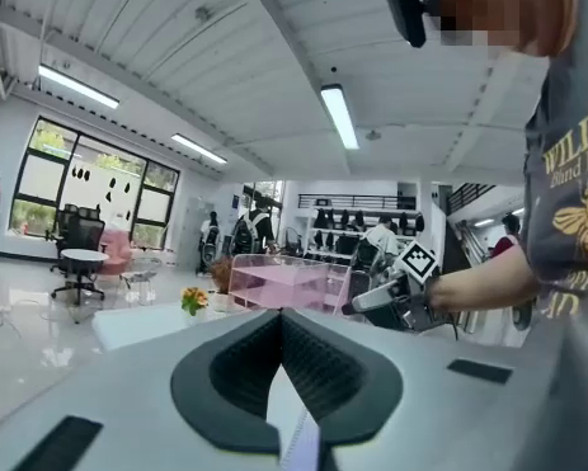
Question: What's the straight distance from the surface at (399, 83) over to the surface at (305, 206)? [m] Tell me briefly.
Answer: approx 4.01 m

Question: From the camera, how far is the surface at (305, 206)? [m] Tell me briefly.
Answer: Depth: 5.40 m.

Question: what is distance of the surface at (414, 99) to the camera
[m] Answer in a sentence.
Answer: That's 1.73 m.

